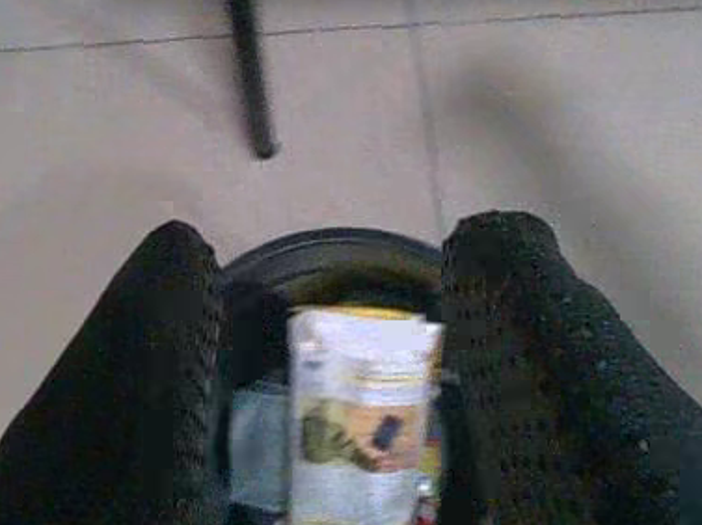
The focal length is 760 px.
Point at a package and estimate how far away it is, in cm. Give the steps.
Pixel: (360, 367)
Edges: (291, 428), (423, 440)
Size in the image = sqrt((423 - 291)^2 + (440 - 428)^2) = 133 px
Physical size ≈ 9.8 cm
Distance = focal length * physical size / size in the image = 760 * 9.8 / 133 = 56.0 cm
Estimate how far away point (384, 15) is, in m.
0.875
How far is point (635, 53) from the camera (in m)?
0.837
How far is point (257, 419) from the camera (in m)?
0.611
